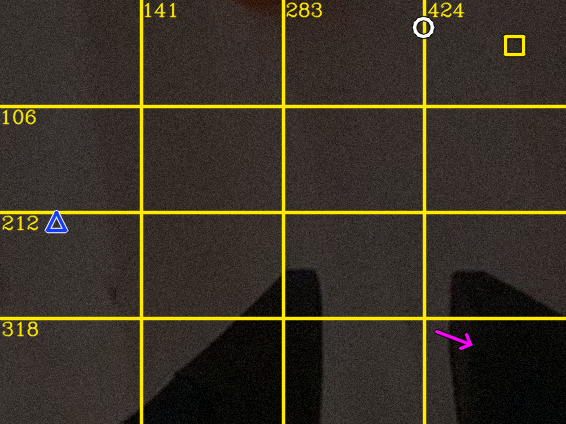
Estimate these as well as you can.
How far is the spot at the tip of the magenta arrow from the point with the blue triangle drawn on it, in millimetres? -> 226 mm
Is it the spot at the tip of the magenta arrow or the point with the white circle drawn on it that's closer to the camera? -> the spot at the tip of the magenta arrow
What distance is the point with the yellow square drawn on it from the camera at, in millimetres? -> 234 mm
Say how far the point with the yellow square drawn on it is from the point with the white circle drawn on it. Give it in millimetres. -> 28 mm
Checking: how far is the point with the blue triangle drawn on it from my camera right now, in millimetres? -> 295 mm
